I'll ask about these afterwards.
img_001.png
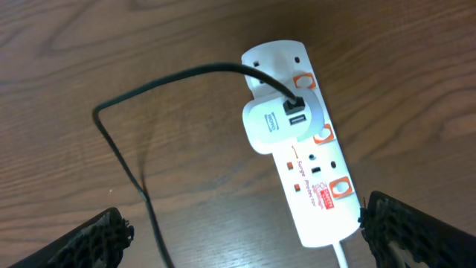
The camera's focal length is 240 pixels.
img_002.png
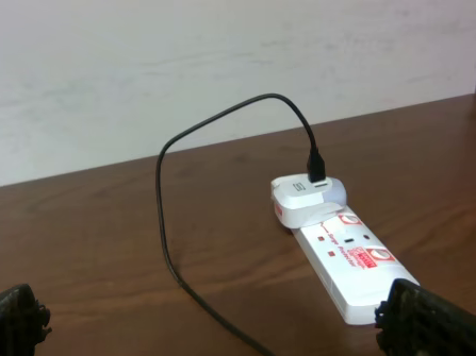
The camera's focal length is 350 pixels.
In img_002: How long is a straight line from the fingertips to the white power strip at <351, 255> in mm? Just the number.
242
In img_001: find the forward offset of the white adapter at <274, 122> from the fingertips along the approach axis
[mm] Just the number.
122
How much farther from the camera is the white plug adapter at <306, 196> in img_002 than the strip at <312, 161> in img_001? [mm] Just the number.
100
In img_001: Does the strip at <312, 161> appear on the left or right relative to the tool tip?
right
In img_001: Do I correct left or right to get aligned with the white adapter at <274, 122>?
right
